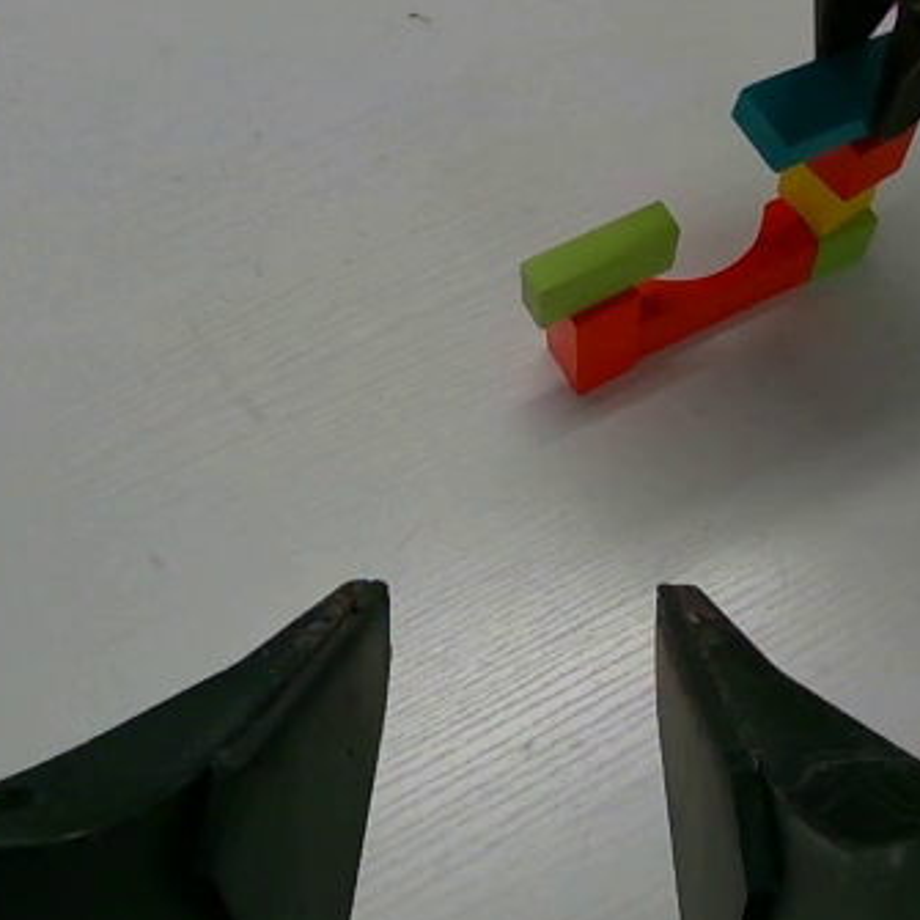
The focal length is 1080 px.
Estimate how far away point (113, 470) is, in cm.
38.8
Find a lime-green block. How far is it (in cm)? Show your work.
Location: (605, 262)
Opposite edges: (525, 298), (678, 229)
Span in pixels = √((678 − 525)² + (298 − 229)²) = 168 px
Physical span ≈ 5.2 cm
Depth = focal length × physical span ÷ span in pixels = 1080 × 5.2 ÷ 168 = 33.4 cm
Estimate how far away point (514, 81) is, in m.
0.450
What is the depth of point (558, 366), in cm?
39.9
